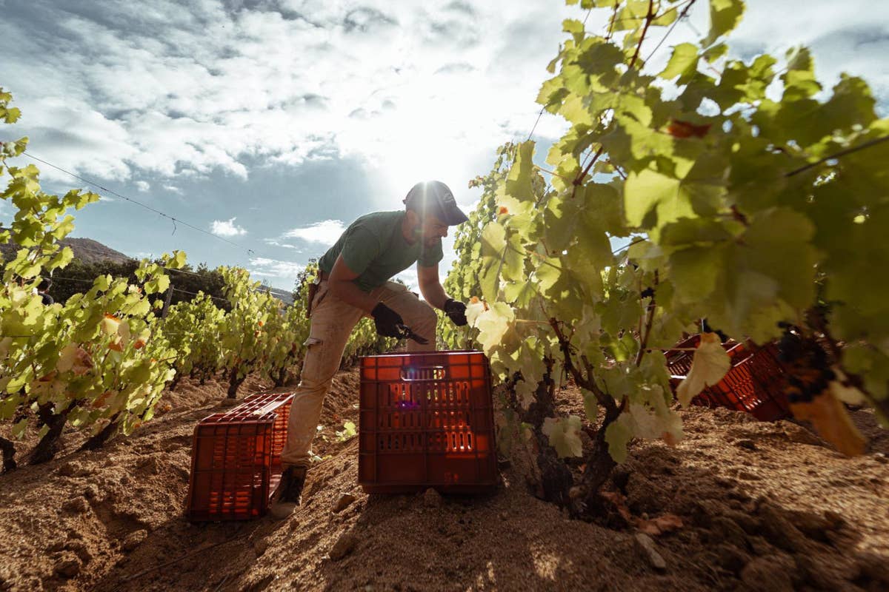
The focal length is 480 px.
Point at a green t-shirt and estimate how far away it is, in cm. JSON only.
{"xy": [378, 249], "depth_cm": 194.0}
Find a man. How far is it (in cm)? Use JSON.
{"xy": [370, 298], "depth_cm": 189.0}
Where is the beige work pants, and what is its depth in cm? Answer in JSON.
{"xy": [330, 356], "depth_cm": 185.8}
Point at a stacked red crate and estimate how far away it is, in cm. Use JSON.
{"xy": [426, 422], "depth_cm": 137.6}
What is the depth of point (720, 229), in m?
0.635
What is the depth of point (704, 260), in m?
0.644
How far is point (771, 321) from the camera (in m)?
0.676
